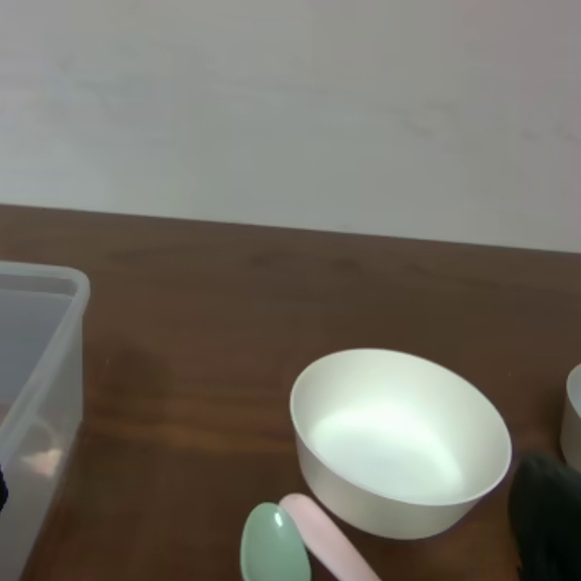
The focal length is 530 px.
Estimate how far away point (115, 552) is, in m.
0.263
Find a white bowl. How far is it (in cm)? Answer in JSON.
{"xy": [404, 443], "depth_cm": 33.9}
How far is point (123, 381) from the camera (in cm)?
37.1
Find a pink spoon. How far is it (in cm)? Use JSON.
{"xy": [327, 542], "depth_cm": 27.0}
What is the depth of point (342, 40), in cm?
50.2
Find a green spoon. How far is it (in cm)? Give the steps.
Pixel: (276, 565)
Edges: (242, 546), (302, 546)
Span in the image = 302 − 242 = 60 px
Real span ≈ 3.0 cm
Distance = focal length × real span ÷ span in the image = 530 × 3.0 ÷ 60 = 26.5 cm
